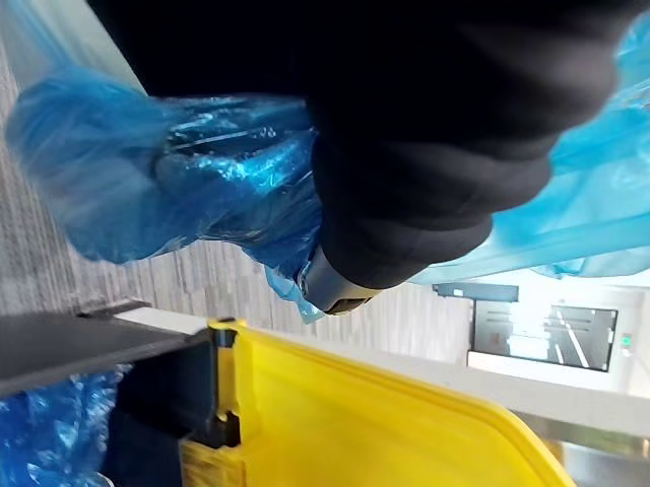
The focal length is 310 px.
distance camera the point at (178, 275)

About 30.5in.

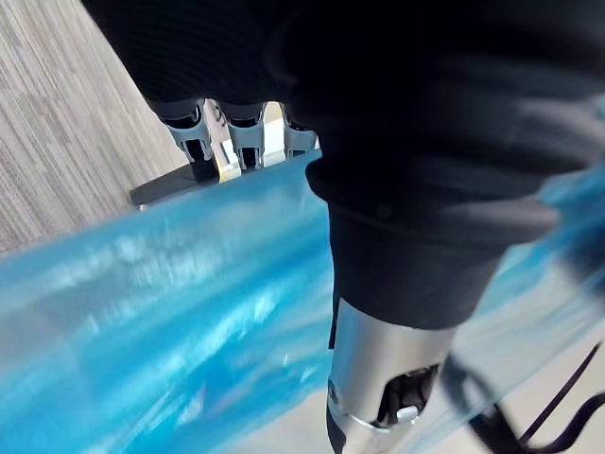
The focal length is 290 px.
distance camera the point at (350, 339)

About 2.8in.

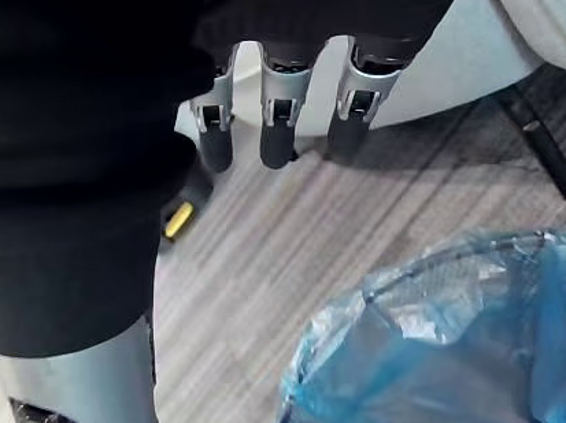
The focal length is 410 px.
distance camera the point at (336, 325)

About 10.3in.

